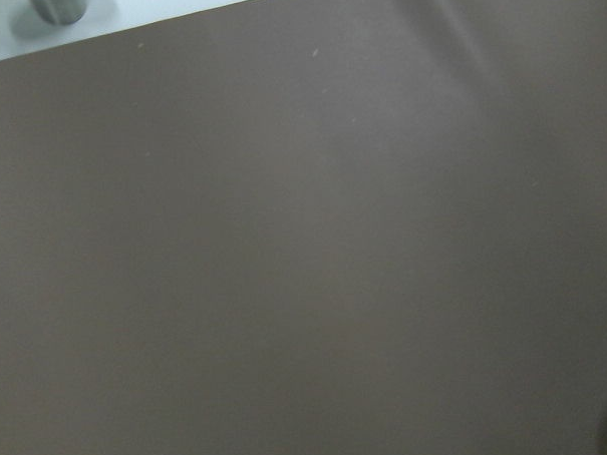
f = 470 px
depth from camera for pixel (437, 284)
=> 39.8 cm.
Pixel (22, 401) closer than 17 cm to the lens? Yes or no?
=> No.
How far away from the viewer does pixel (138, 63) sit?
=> 42.1 cm.
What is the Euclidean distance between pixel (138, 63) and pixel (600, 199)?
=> 44.9 cm.
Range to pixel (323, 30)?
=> 45.2 cm.
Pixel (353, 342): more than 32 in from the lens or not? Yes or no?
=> No.
